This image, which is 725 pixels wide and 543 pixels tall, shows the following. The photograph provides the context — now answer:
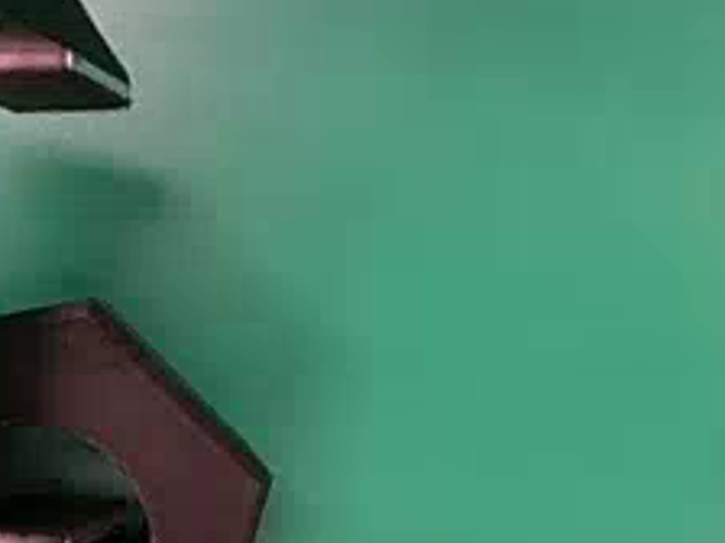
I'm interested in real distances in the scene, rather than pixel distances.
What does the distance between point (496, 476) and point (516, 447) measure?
11 mm

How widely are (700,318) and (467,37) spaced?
0.126m

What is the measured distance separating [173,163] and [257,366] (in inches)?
2.29

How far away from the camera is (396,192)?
20.7 centimetres

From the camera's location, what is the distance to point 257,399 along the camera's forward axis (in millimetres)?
193

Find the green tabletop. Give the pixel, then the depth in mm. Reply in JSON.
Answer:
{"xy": [593, 331], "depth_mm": 224}

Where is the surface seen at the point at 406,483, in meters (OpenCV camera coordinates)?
(0.013, 0.063, 0.204)

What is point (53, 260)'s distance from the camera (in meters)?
0.182

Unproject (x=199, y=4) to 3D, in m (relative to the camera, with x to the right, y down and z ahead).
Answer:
(-0.043, -0.071, 0.194)

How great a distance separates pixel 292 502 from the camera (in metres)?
0.195

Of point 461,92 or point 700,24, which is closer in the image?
point 461,92

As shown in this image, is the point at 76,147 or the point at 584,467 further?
the point at 584,467

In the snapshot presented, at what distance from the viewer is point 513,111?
0.219 m

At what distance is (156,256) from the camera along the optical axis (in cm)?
18.8

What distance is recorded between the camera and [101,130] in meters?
0.186

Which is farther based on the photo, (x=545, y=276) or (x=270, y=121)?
(x=545, y=276)

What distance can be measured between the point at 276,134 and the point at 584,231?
102 mm

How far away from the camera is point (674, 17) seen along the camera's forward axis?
0.783 ft
